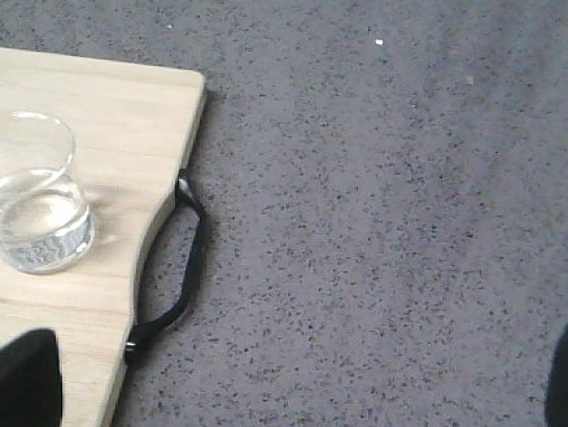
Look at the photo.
[INFO] pixel (432, 417) vs the counter @ (444, 160) farther: the counter @ (444, 160)
[INFO] pixel (23, 258) camera range: 29.5 centimetres
[INFO] pixel (145, 27) camera distance: 45.8 centimetres
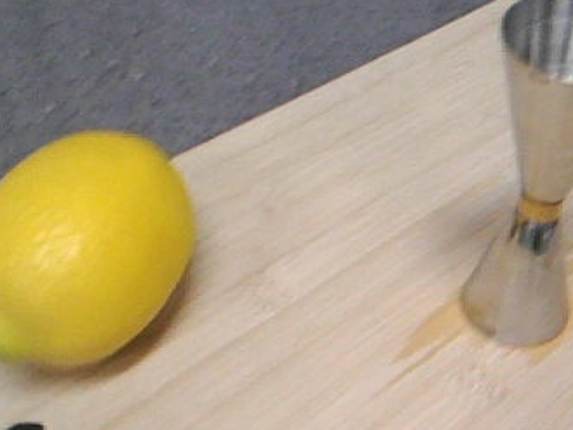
[INFO] pixel (159, 345) vs pixel (105, 2) farther: pixel (105, 2)
[INFO] pixel (544, 188) camera range: 26.1 centimetres
[INFO] pixel (312, 89) camera distance: 45.2 centimetres
